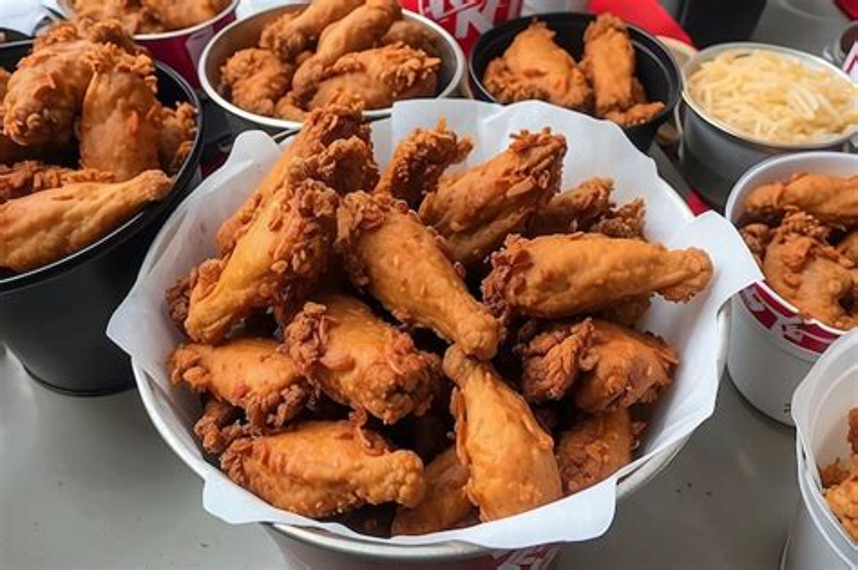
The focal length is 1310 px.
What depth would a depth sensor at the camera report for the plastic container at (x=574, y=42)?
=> About 80.8 cm.
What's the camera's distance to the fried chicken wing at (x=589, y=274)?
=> About 52.5 cm.
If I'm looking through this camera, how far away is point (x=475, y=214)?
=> About 55.5 cm.
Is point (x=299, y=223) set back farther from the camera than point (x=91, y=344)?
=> No.
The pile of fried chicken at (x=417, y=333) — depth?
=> About 53.6 cm.
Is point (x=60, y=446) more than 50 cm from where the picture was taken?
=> Yes.
